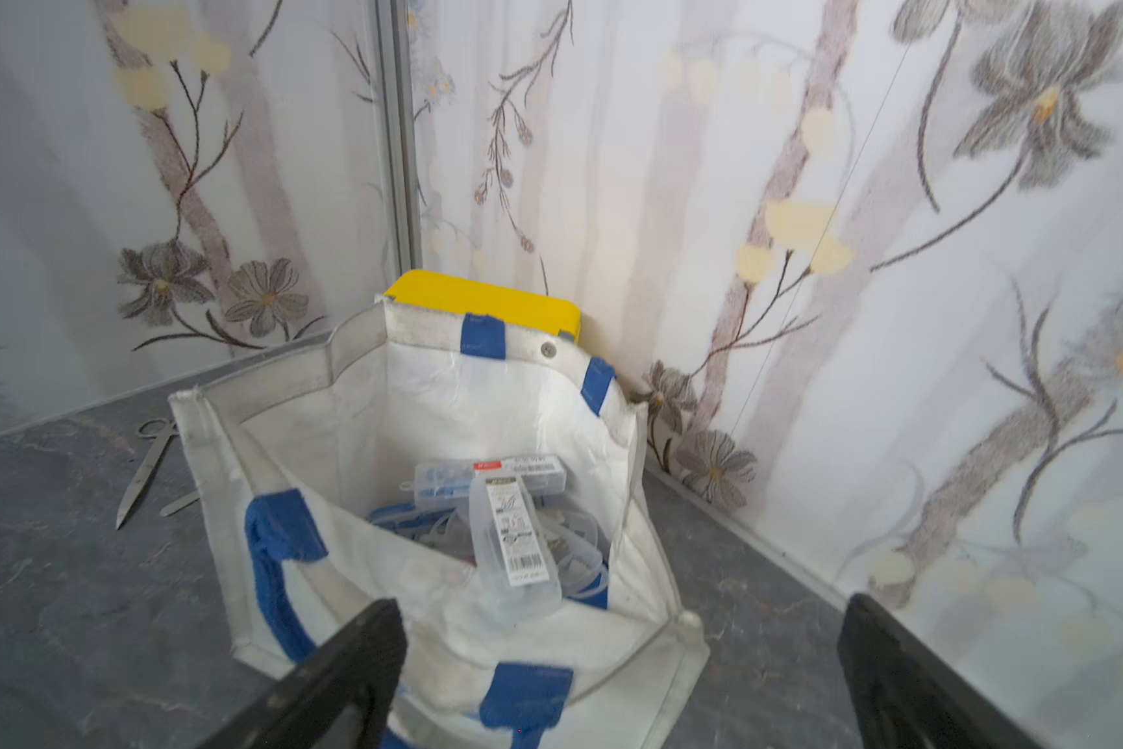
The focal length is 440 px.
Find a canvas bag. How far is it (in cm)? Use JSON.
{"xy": [308, 434], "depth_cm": 28.3}
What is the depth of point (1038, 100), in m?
0.299
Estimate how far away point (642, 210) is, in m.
0.494
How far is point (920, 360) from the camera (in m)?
0.381
